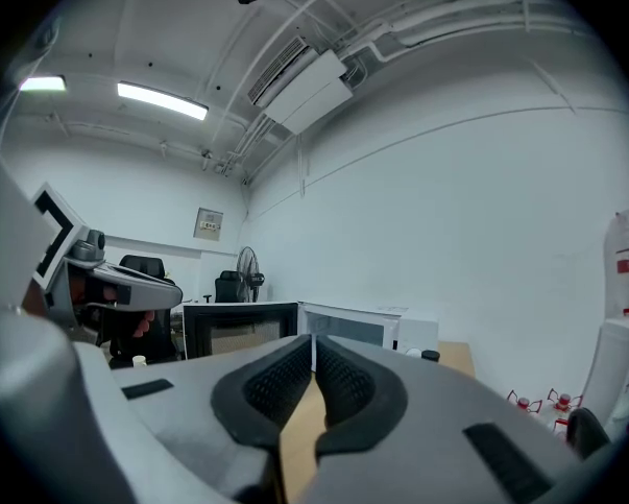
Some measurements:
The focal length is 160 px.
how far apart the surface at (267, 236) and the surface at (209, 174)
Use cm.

180.1 cm

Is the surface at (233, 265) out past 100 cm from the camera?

yes

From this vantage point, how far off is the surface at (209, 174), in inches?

96.5 in

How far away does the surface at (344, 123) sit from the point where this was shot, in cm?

144.6 cm

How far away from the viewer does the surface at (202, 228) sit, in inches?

93.5 in

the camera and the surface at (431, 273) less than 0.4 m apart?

no

